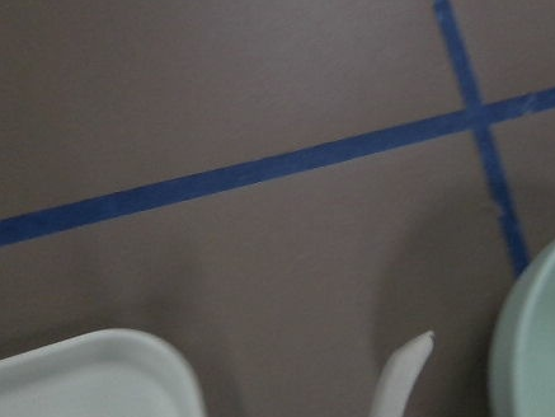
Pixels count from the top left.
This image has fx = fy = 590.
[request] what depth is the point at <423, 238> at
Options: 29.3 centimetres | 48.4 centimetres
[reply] 29.3 centimetres
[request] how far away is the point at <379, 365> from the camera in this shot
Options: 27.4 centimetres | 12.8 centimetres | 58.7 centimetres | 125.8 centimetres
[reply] 27.4 centimetres
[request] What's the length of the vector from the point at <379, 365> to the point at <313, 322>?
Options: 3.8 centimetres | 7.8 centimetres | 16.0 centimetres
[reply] 3.8 centimetres
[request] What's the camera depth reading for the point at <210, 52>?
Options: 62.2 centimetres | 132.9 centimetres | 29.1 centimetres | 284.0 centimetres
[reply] 29.1 centimetres
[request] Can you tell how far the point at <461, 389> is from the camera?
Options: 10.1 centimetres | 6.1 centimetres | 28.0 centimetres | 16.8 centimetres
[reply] 28.0 centimetres
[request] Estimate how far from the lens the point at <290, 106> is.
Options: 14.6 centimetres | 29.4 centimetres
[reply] 29.4 centimetres
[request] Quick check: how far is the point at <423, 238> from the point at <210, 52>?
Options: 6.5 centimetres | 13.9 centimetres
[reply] 13.9 centimetres
